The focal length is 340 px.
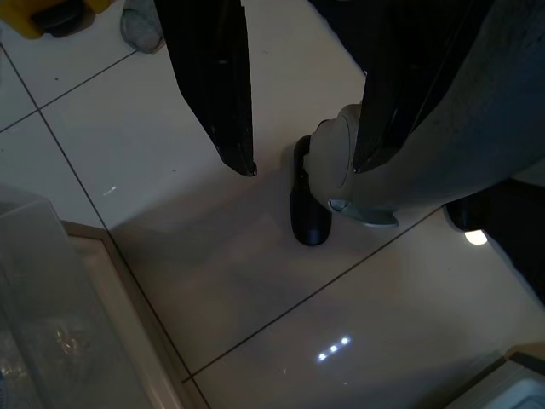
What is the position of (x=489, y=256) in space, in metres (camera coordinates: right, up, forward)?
(0.392, -0.079, 0.594)

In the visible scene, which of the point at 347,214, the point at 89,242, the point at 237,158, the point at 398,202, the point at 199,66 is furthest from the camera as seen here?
the point at 89,242

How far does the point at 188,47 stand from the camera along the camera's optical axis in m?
0.068

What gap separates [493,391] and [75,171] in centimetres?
77.7

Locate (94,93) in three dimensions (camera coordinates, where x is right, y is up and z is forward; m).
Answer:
(-0.336, 0.226, 0.635)

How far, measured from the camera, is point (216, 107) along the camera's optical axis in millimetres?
78

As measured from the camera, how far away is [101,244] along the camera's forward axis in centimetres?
55.6

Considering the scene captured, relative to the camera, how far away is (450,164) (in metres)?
0.179

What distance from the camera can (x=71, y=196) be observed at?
60.8 cm

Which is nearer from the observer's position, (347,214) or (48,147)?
(347,214)

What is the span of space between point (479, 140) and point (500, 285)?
558 mm

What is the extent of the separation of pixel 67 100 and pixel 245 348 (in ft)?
1.860

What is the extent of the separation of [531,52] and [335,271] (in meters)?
0.519

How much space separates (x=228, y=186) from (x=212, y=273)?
0.161 metres

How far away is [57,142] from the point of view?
2.040 ft

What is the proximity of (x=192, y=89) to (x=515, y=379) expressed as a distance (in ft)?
2.010

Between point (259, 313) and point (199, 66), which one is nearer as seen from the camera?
point (199, 66)

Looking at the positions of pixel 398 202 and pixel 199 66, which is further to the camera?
pixel 398 202

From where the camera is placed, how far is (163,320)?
578 mm

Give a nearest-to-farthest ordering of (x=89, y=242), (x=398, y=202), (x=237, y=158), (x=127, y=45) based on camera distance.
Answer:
(x=237, y=158) < (x=398, y=202) < (x=89, y=242) < (x=127, y=45)

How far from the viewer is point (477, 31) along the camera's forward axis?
6.5cm

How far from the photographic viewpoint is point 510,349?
0.565 metres

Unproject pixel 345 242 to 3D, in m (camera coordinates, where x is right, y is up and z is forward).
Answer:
(0.135, -0.056, 0.608)
